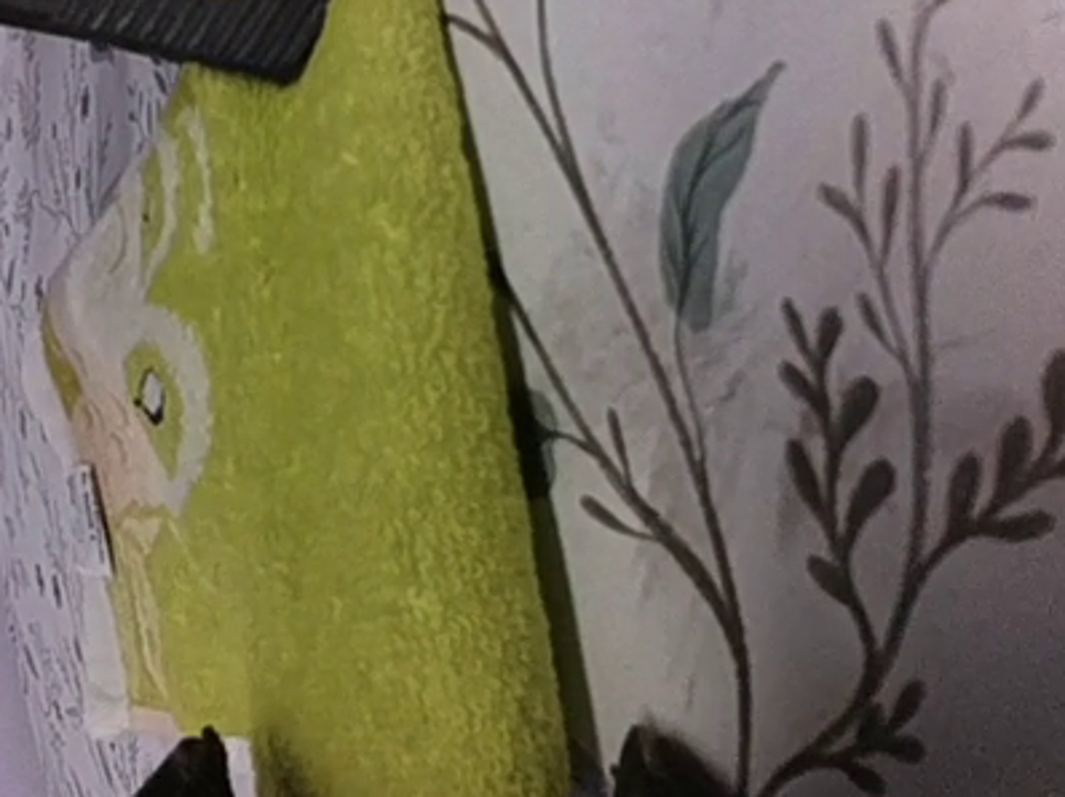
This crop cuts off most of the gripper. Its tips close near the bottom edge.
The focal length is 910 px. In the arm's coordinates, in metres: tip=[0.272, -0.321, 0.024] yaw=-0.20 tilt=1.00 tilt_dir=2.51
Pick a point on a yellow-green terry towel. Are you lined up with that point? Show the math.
Yellow-green terry towel: at (276, 367)
Spot straight below the gripper: (424, 778)
Offset right in the image ≈ -0.036 m
Offset up in the image ≈ 0.043 m
Image right, in the arm's axes = (cos(yaw), sin(yaw)) = (cos(-0.20), sin(-0.20)) = (0.980, -0.199)
Image up, in the arm's axes = (-sin(yaw), cos(yaw)) = (0.199, 0.980)
Move = offset right × image right + offset up × image up = -0.036 × (0.980, -0.199) + 0.043 × (0.199, 0.980) = (-0.027, 0.049) m
Target = tip + move = (0.272, -0.321) + (-0.027, 0.049) = (0.245, -0.272) m
Length of the move = √((-0.027)² + 0.049²) = 0.056 m
Lined up (within 0.02 m)? 0.056 ≥ 0.02, so no
